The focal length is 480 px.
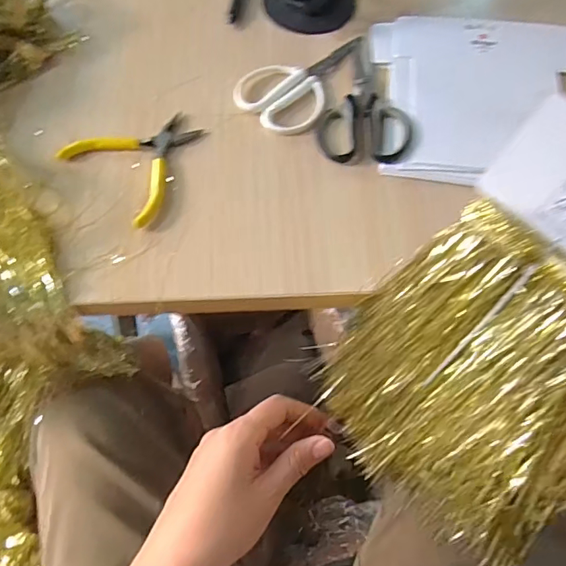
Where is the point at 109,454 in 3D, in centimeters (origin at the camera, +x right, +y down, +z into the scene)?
(-17.2, 17.0, 47.9)

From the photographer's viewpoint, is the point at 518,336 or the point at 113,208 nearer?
the point at 518,336

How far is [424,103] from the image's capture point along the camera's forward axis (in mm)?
428

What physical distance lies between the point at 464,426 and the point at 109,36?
0.472 metres

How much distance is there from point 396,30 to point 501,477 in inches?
15.93

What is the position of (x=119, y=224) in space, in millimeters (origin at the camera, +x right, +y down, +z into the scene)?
(-129, -46, 384)

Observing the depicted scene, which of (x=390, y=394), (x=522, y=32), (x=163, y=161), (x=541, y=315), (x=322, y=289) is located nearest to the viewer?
(x=541, y=315)

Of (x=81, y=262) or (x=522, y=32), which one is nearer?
(x=81, y=262)

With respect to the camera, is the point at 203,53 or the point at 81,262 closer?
the point at 81,262

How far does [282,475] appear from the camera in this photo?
0.327 meters

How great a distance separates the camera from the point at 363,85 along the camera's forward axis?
440mm

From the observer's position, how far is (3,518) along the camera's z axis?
0.588 m

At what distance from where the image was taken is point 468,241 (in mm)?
254

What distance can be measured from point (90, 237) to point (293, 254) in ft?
0.524

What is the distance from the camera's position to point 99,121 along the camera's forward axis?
435 mm

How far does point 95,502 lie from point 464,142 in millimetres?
460

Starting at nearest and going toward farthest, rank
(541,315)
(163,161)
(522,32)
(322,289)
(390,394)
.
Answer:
(541,315) < (390,394) < (322,289) < (163,161) < (522,32)

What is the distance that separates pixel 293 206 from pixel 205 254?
8.1 centimetres

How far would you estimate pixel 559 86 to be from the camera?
0.433 m

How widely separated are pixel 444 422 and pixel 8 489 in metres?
0.544

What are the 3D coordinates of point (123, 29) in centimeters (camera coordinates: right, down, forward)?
(-15.9, -25.3, 48.3)

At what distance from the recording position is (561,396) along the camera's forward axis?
0.252 meters

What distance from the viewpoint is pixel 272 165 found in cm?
40.8
